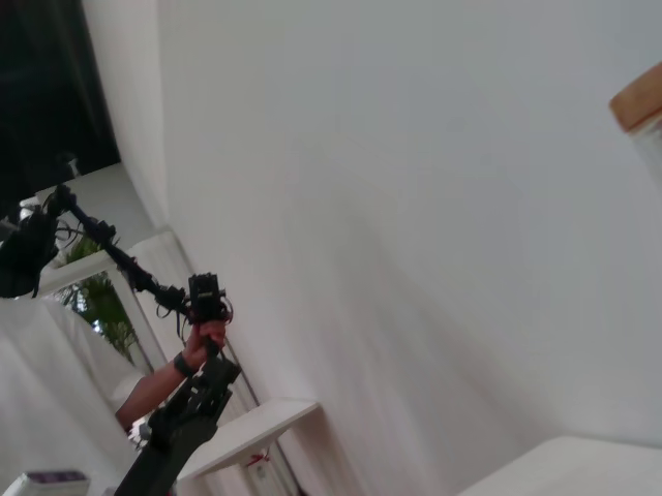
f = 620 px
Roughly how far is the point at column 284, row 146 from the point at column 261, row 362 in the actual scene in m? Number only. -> 1.46
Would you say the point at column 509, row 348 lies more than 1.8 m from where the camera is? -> no
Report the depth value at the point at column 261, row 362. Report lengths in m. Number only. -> 2.55
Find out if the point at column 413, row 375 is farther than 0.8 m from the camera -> yes
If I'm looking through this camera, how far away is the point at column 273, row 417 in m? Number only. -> 2.25
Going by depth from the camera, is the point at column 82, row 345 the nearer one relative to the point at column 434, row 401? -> no
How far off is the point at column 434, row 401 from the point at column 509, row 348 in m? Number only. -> 0.34
